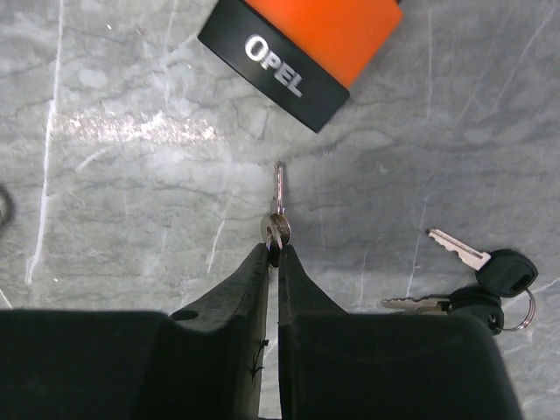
**Question:** Depth of the point at (506, 181) from the viewer in cm? A rough figure will do.
**Answer:** Around 14 centimeters.

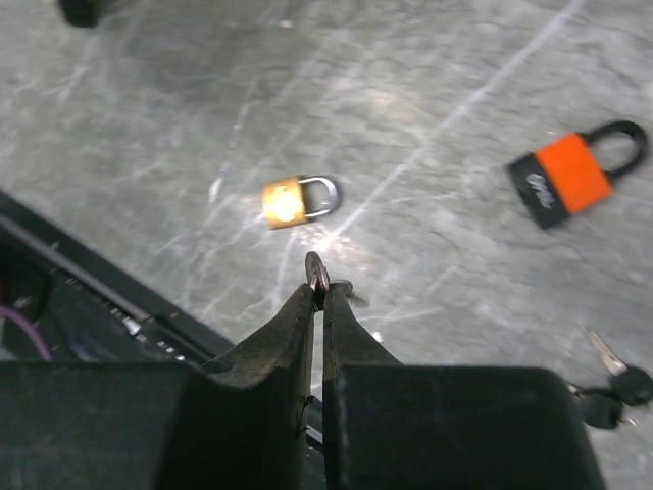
**Question:** Depth of the point at (136, 347) from the viewer in cm? A rough figure will do.
**Answer:** Around 39 centimeters.

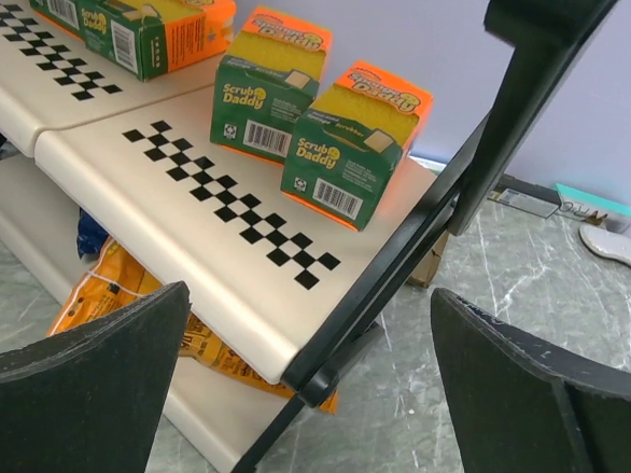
**Question:** Depth of the point at (233, 395) from the viewer in cm? A rough figure will do.
**Answer:** Around 41 centimeters.

